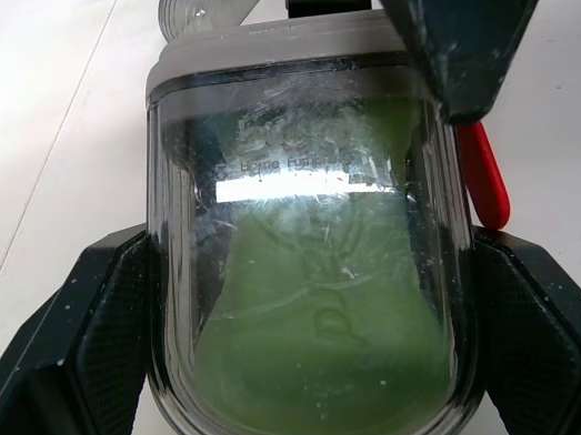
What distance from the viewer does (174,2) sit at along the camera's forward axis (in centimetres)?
21.1

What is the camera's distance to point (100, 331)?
0.062 m

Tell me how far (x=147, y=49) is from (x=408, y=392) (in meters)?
0.225

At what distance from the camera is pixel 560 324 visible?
0.063 meters

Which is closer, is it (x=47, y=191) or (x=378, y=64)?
(x=378, y=64)

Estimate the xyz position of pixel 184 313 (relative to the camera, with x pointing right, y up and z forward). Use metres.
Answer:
(-0.019, -0.017, 0.077)

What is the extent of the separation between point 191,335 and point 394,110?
0.054 m

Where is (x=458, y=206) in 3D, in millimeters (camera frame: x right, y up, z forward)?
(31, 2, 81)

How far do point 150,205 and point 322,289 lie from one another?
0.039 m

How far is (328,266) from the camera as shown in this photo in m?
0.075

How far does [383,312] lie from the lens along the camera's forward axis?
2.87 inches

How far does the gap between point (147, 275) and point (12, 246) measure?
138 millimetres

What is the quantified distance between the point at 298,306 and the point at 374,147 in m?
0.031

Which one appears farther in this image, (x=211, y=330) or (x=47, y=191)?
(x=47, y=191)

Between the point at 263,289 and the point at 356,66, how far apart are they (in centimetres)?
4.3

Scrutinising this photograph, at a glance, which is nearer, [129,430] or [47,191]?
[129,430]

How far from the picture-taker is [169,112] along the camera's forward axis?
83 mm

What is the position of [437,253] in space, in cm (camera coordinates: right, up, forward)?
(2.5, -0.6, 7.7)

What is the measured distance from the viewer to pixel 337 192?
0.078m

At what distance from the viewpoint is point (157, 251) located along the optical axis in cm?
8.3

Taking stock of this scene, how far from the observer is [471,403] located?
7.8cm
